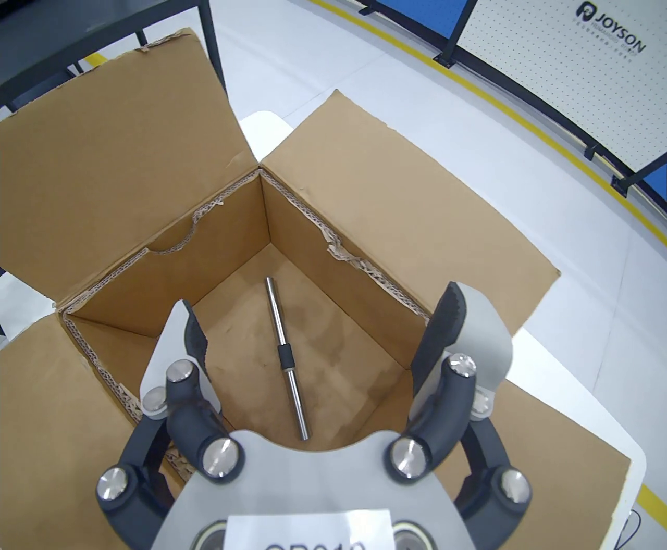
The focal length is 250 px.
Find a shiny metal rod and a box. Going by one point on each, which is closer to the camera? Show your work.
Shiny metal rod: at (285, 355), depth ~ 33.2 cm
Box: at (137, 197), depth ~ 21.2 cm
Depths: 21.2 < 33.2
Answer: box
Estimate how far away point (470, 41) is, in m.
1.54
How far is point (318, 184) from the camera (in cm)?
26.1
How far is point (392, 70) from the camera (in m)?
1.55
